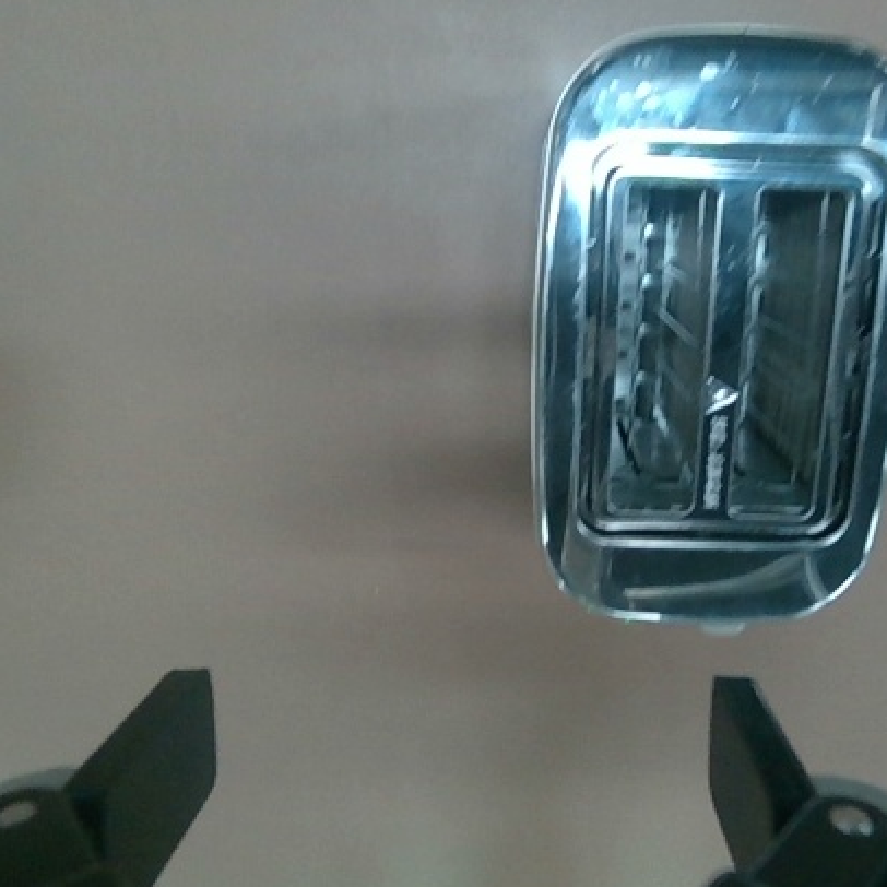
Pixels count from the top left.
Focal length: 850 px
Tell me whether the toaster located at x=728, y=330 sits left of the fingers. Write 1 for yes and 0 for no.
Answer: 0
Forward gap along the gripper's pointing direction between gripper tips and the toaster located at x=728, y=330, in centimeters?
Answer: ~19.3 cm.
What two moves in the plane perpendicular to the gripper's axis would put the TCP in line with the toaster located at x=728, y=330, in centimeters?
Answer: Right 9.6 cm, up 6.1 cm.
